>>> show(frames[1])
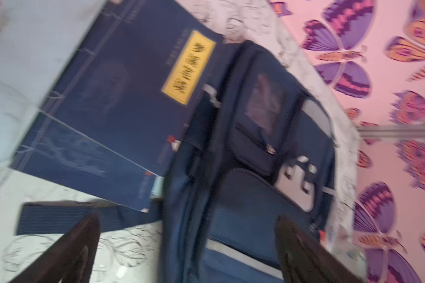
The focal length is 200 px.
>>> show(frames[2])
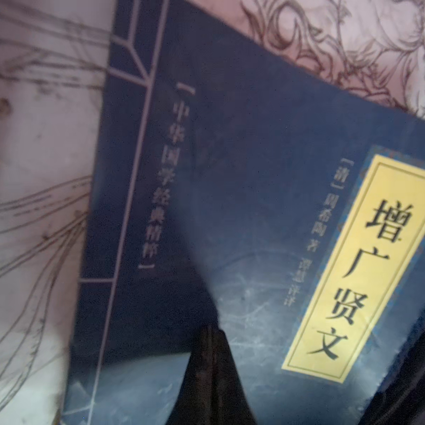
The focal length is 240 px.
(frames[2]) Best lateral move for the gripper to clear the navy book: left.
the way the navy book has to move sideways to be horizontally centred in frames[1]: right.
